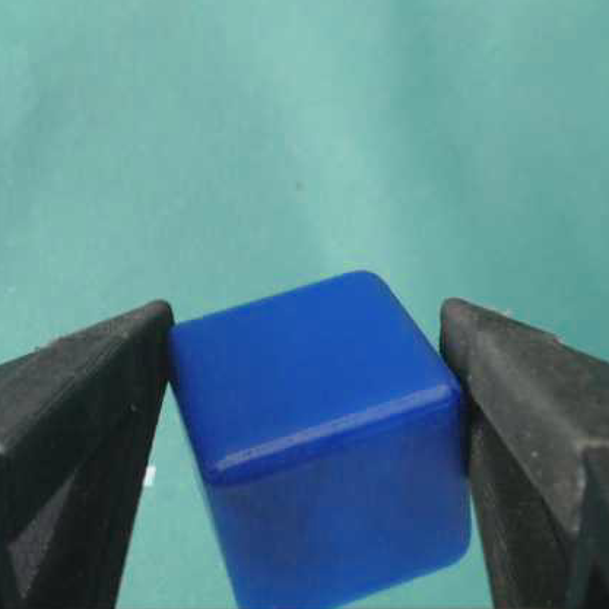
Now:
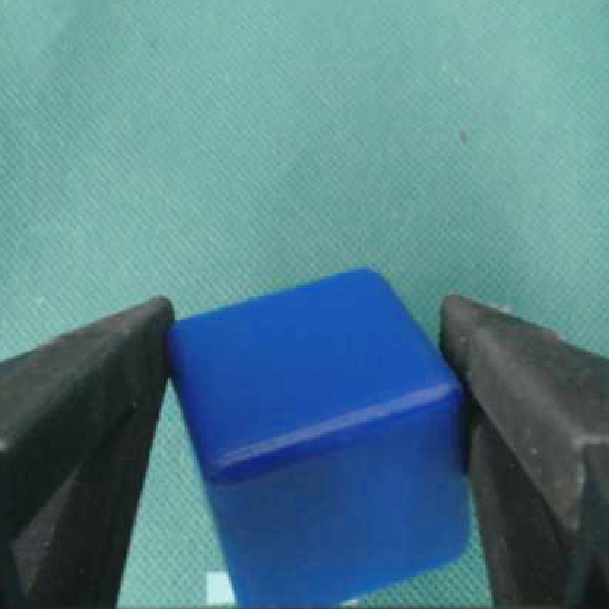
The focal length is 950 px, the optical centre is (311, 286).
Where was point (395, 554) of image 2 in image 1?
moved
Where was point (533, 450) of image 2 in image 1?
on the gripper
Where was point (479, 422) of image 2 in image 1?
on the gripper
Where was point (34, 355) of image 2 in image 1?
on the gripper
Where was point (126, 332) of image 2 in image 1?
on the gripper
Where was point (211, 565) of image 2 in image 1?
hidden
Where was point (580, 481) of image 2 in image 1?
on the gripper
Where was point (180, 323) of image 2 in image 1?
on the gripper
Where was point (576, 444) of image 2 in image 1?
on the gripper
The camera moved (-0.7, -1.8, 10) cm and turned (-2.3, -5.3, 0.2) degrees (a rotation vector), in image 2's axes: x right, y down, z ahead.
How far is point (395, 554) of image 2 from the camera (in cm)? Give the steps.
Match in image 1: it moved, so can't triangulate
Estimated depth ≈ 12.9 cm
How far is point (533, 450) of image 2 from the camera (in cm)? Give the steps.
Match in image 1: it moves with the camera, so can't triangulate
Estimated depth ≈ 10.4 cm
